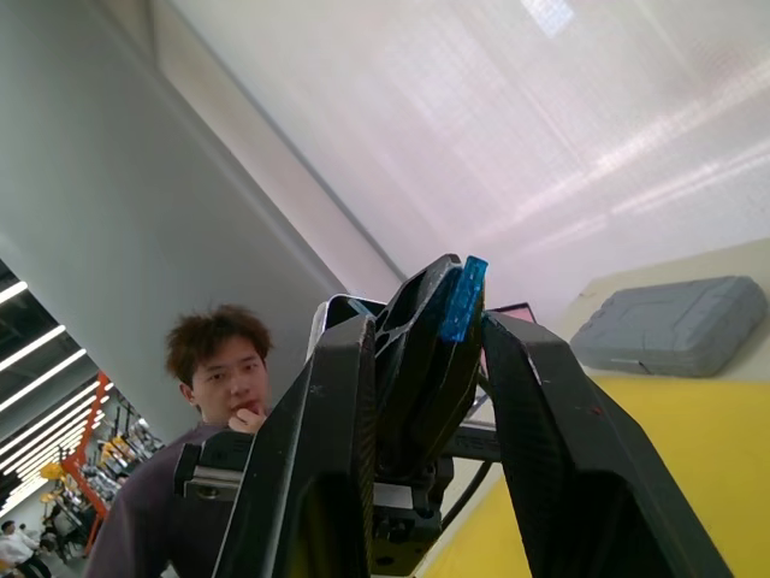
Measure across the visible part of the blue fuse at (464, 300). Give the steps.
Real size ≈ 1.8 cm
Edges: (450, 341), (479, 258)
Size in the image = √((479 - 450)² + (341 - 258)²) = 88 px
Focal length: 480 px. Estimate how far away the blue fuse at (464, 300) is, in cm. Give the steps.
Depth = focal length · real size / size in the image = 480 · 1.8 / 88 = 9.8 cm
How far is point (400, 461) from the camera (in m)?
0.123
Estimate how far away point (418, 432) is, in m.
0.115
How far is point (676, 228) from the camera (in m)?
0.812
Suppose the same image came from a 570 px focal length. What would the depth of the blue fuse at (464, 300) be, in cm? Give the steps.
Depth = focal length · real size / size in the image = 570 · 1.8 / 88 = 11.7 cm
